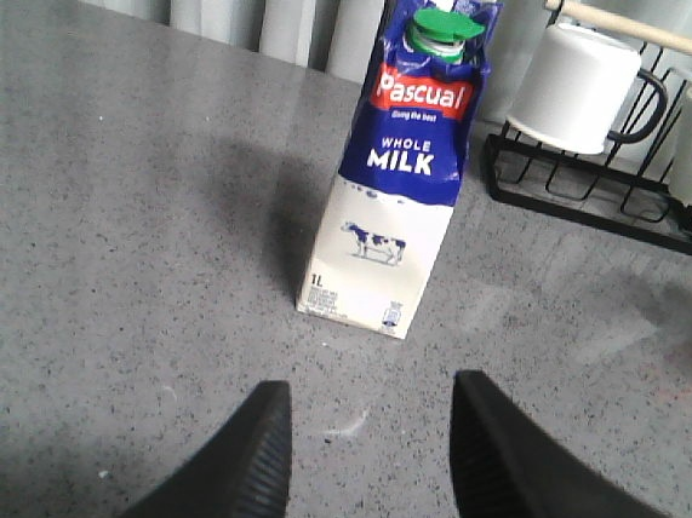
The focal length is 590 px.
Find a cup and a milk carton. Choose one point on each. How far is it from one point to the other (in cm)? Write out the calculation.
Cup: at (583, 72), depth ≈ 48.2 cm
Milk carton: at (396, 180), depth ≈ 31.1 cm
Gap across the image ≈ 18.9 cm
Depth gap = 48.2 − 31.1 = 17.1 cm
Distance = √(gap across the image² + depth gap²) = √(18.9² + 17.1²) = 25.5 cm
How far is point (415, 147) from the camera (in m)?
0.306
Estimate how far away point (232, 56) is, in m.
0.666
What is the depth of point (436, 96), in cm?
29.5
